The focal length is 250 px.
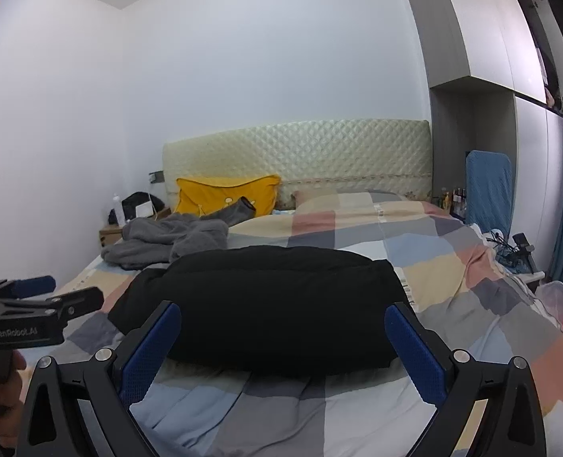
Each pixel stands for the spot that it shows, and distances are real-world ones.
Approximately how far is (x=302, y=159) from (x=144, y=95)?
1.335 metres

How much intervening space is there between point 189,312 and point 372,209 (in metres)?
0.941

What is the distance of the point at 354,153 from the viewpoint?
52.72 inches

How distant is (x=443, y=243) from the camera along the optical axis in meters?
0.755

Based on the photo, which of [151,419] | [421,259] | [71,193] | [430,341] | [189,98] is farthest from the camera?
[189,98]

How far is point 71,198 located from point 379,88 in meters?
2.087

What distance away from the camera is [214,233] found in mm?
928

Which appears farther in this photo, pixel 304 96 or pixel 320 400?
pixel 304 96

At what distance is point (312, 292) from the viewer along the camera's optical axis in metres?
0.375

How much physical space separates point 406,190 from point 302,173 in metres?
0.657

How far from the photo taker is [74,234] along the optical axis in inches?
45.77

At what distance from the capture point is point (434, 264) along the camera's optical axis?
2.149 ft

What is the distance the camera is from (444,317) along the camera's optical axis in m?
0.426

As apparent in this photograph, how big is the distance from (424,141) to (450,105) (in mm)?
342

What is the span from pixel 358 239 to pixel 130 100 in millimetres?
1924

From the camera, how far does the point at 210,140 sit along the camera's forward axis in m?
1.428

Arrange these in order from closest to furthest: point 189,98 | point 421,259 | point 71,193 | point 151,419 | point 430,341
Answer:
point 430,341 < point 151,419 < point 421,259 < point 71,193 < point 189,98

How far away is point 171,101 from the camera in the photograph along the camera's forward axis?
146.6 centimetres

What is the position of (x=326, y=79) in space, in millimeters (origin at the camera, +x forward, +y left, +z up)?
(1305, -284, 932)

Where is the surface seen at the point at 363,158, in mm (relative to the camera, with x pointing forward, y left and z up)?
(1340, -478, 410)

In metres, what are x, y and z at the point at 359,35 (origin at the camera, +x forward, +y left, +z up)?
(1.168, -0.508, 1.258)

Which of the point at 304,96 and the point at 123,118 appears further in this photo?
the point at 123,118

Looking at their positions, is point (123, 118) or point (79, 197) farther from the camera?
point (123, 118)
